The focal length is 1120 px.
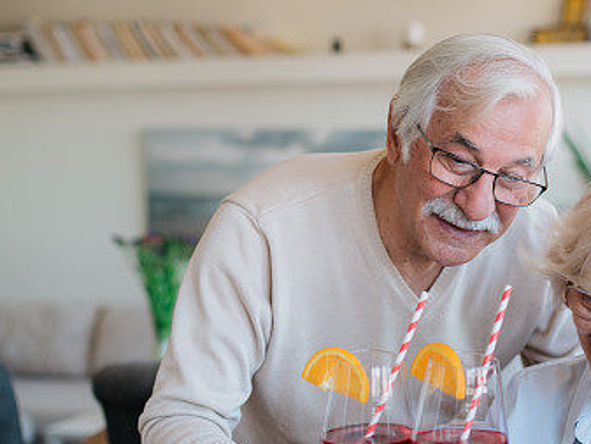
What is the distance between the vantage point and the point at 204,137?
19.5 ft

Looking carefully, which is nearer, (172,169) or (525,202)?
(525,202)

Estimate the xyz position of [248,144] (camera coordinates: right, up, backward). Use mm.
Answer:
(-239, 398, -5850)

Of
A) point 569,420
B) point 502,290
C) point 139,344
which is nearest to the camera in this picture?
point 569,420

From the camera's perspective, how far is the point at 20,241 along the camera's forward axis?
6.43m

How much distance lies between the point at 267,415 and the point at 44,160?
4.75m

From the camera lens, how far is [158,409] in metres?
1.69

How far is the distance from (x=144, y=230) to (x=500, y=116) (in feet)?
15.5

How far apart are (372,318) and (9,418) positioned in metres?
1.19

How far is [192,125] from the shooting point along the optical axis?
5.98 meters

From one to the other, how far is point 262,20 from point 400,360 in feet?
16.1

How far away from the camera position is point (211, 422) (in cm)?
167

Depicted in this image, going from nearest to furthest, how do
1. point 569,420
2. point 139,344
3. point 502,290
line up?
1. point 569,420
2. point 502,290
3. point 139,344

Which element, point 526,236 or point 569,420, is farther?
point 526,236

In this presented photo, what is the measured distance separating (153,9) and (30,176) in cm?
116

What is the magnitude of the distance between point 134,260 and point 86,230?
1.54 ft

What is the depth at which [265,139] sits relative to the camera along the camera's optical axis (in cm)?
582

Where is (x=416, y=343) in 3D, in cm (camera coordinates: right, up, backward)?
(19, -19, -174)

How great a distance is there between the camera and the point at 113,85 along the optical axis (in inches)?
231

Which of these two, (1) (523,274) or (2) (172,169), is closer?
(1) (523,274)

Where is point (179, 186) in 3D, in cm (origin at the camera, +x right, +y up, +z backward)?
(-60, 18, -600)

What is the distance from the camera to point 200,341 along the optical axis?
5.64 ft

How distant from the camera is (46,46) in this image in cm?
607
